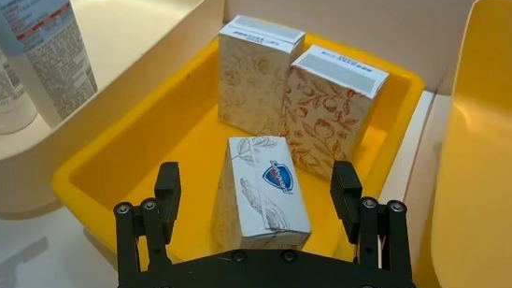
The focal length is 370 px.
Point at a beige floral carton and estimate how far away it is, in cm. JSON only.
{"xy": [331, 93], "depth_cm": 25.6}
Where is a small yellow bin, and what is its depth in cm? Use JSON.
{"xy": [173, 125], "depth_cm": 31.6}
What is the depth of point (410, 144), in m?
0.341
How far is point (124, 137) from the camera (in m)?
0.264
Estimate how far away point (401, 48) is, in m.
0.390
